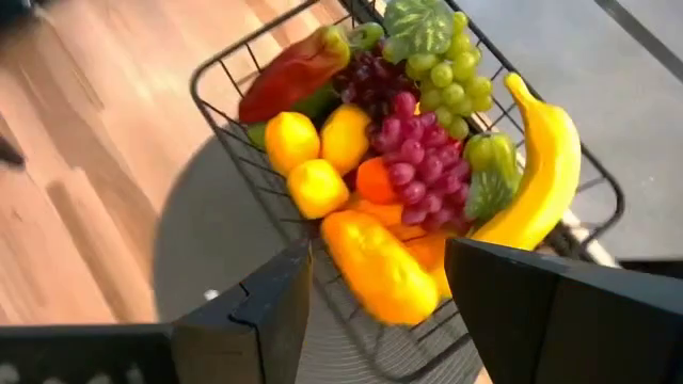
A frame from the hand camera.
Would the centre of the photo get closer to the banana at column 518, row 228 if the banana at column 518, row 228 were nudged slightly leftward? yes
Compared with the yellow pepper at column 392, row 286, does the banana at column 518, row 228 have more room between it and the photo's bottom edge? yes
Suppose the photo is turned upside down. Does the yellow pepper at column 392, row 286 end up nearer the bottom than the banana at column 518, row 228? no
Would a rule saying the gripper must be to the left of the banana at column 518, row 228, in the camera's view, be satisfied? yes
